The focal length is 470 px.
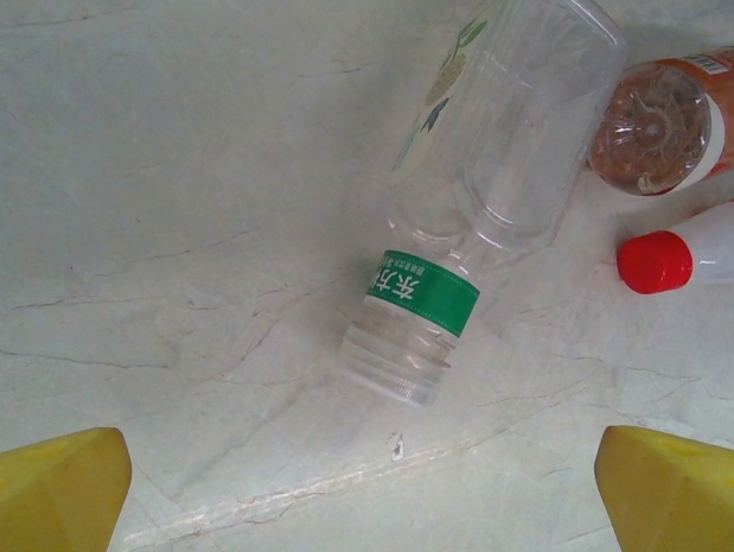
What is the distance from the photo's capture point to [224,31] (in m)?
0.181

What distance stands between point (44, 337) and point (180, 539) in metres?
0.092

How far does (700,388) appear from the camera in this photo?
0.272 meters

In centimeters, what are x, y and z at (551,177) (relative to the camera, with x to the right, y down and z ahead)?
(6.6, -3.5, 16.7)

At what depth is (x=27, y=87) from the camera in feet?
0.521

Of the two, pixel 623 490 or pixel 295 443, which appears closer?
pixel 623 490

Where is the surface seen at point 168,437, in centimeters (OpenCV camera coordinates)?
(-7.6, 6.2, 17.5)

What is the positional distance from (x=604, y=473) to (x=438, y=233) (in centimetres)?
8.8

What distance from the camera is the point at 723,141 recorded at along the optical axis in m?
0.184

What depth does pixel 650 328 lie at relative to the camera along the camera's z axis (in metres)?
0.258

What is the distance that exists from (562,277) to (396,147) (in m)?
0.108

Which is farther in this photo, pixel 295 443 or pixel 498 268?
pixel 498 268

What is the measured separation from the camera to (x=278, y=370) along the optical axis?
189 mm

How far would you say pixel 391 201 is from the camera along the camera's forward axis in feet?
0.673

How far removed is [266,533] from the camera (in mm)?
188

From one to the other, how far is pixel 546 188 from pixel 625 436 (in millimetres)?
102

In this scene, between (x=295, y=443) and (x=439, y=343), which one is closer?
(x=439, y=343)
